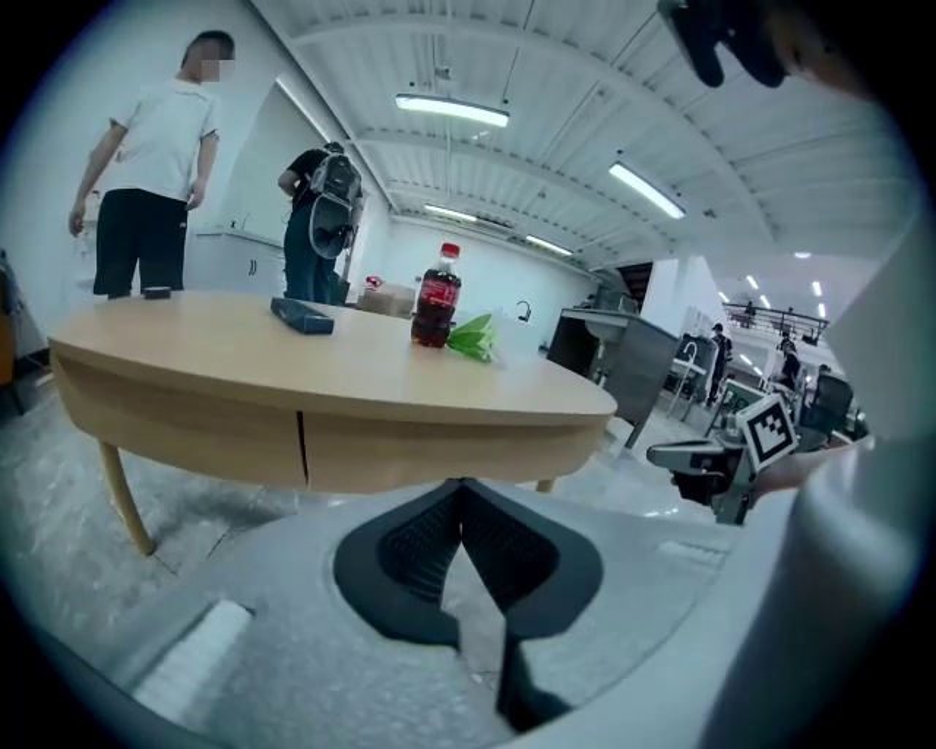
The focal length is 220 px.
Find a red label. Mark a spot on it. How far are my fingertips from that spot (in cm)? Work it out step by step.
Where the fingertips would meet: pixel (478, 474), depth ~ 11.0 cm
Red label: pixel (436, 293), depth ~ 31.1 cm
Forward = object depth - fingertip depth = 31.1 - 11.0 = 20.1 cm
Right of the fingertips ~ -4.7 cm
Down from the fingertips ~ -16.8 cm
Straight-line distance = sqrt(forward**2 + right**2 + down**2) = sqrt(20.1**2 + (-4.7)**2 + (-16.8)**2) = 26.6 cm
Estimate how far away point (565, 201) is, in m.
3.144
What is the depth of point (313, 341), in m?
0.221
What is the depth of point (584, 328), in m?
1.675
